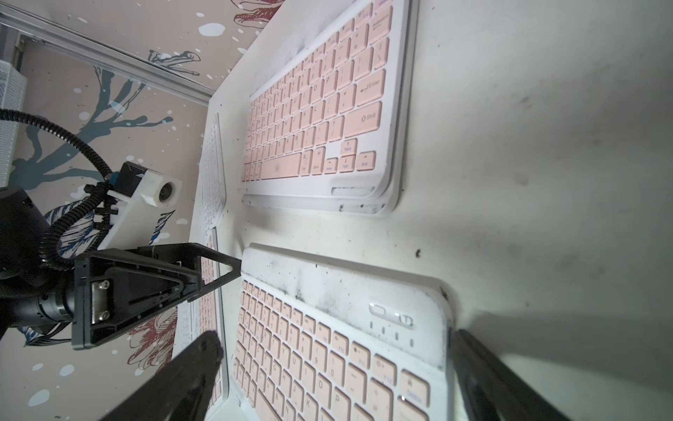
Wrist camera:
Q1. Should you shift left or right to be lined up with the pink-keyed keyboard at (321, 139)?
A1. Left, as far as I can tell.

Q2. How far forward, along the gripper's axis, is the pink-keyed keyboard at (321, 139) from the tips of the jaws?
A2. The pink-keyed keyboard at (321, 139) is 11.5 centimeters ahead.

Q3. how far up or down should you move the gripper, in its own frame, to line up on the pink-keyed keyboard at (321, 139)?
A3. Go 5.2 centimeters up.

